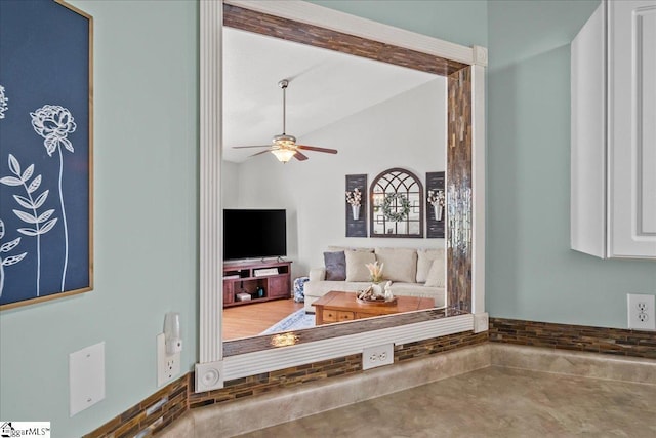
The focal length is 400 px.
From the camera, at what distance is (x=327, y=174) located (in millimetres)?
6535

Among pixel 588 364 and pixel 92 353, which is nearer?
pixel 92 353

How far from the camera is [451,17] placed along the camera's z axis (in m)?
1.42

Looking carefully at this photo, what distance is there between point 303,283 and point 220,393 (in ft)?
16.8

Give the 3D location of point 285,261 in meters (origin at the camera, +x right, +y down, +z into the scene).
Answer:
(-0.71, 0.70, 6.65)

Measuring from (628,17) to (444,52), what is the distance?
513 millimetres

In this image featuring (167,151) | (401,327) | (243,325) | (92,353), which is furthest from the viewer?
(243,325)

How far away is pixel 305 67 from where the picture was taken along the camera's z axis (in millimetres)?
4023

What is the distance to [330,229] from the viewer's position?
6.50 meters

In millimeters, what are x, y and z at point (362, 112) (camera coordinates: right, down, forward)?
(547, -1697, 6328)

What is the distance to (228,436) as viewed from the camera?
1003mm

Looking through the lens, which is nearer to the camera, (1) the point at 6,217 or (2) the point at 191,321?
(1) the point at 6,217

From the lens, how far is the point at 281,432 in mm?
1030

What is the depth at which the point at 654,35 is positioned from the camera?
1.05 metres

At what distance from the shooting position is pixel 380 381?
1.23m

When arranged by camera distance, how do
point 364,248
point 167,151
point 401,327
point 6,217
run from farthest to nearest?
point 364,248 > point 401,327 > point 167,151 > point 6,217

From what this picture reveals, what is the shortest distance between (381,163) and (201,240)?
17.7 ft

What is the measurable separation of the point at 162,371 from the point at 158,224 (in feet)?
1.08

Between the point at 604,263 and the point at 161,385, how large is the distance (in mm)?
1390

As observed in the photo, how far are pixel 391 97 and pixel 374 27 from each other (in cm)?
507

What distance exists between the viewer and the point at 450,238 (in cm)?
155

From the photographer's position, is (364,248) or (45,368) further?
(364,248)

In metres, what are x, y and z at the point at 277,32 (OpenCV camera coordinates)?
(-0.15, -0.56, 1.20)
